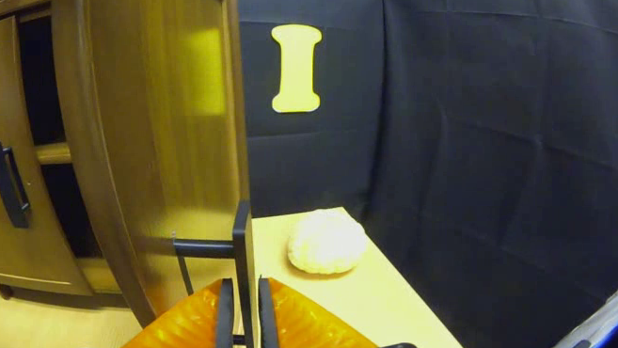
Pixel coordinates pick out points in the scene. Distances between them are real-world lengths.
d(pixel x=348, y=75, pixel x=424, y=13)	350 mm.
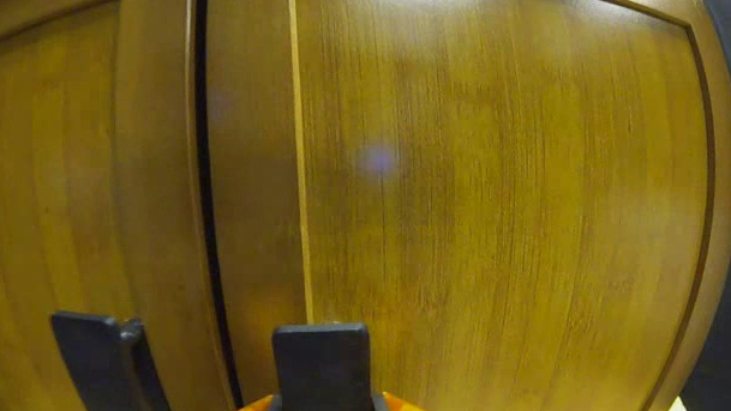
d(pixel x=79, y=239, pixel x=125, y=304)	37 mm.
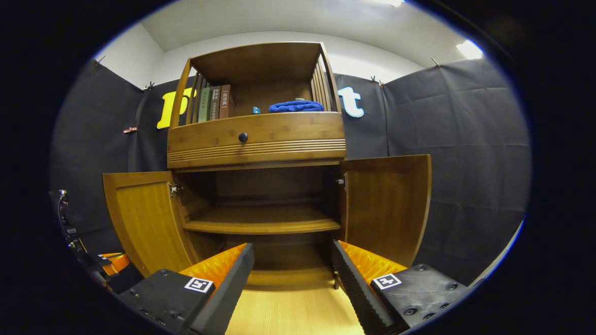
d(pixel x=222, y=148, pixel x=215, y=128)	75 mm.
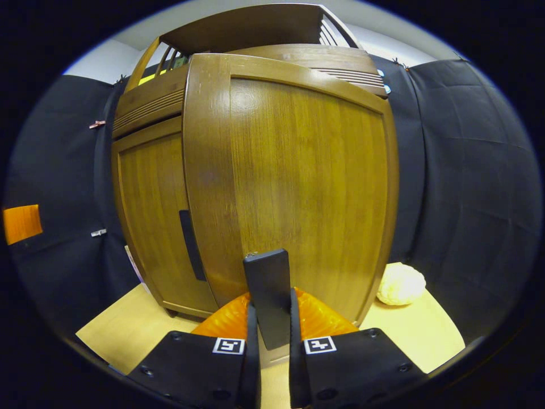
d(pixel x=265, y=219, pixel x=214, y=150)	60 mm.
